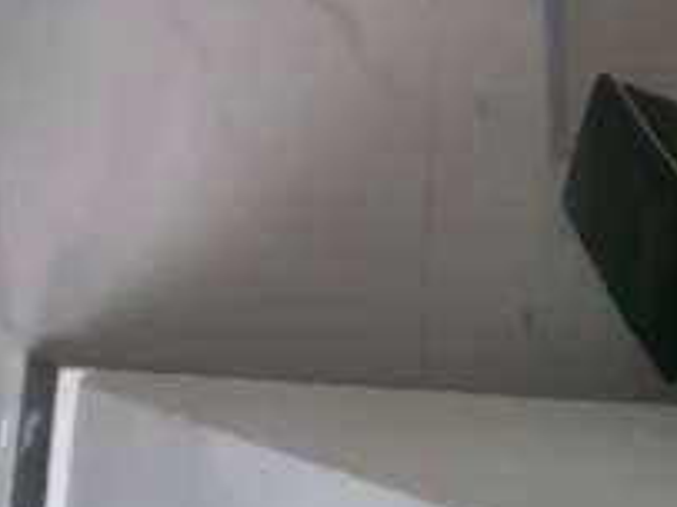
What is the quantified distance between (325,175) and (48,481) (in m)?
0.404

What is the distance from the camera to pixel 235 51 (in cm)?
100.6

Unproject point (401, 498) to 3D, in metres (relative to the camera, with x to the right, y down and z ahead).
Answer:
(0.025, 0.107, 0.507)

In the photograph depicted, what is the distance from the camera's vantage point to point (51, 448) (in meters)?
0.826

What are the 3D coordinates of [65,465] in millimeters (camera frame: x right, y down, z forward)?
(-208, 162, 816)

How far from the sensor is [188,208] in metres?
0.985

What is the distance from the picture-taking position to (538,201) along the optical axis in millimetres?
1202

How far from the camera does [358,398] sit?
83.5cm

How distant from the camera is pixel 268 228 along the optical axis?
103.1cm

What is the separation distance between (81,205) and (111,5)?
0.183 meters

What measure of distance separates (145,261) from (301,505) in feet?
1.457

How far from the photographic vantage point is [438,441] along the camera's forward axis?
2.203ft

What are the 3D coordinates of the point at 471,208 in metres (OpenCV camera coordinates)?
(0.129, -0.048, 1.156)

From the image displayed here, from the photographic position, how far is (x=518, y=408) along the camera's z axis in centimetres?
87.6

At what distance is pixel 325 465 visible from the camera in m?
0.560
